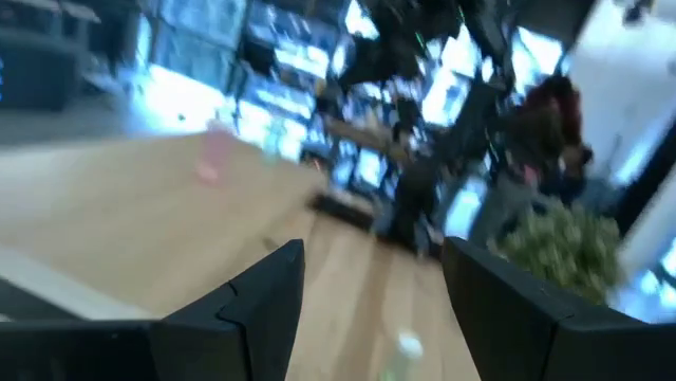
Projected onto the approach axis, the distance from the fingertips to the white cap comes to 18.4 cm.
For a straight-on approach to the white cap, shift the end effector 5.9 cm to the right and 21.0 cm down.
